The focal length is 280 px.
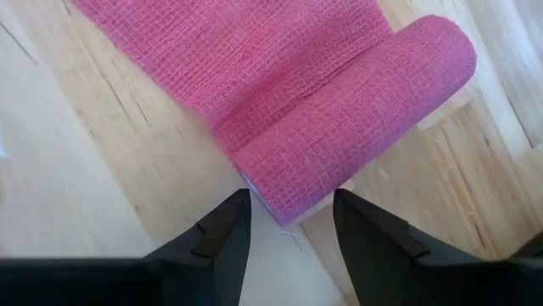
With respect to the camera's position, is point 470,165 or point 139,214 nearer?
point 139,214

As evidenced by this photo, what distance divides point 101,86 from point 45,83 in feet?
0.063

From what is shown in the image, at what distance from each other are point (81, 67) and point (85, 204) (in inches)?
2.06

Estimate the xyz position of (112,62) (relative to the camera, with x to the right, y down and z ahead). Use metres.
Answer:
(-0.062, -0.035, 0.106)

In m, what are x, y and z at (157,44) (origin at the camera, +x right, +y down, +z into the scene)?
(-0.045, -0.042, 0.108)

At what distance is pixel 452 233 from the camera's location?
0.447ft

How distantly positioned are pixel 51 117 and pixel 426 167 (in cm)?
16.3

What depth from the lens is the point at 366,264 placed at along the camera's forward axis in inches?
2.98

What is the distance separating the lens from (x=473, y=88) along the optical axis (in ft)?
0.458

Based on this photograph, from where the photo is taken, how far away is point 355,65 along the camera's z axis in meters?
0.105

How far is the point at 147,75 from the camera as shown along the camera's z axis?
0.356 feet

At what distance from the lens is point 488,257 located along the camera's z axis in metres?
0.140

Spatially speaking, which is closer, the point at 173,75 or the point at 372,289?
the point at 372,289

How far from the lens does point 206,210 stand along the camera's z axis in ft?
0.371

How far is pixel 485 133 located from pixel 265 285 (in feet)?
0.439

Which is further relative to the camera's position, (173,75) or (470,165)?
(470,165)

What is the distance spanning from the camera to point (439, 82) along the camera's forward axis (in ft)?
0.328
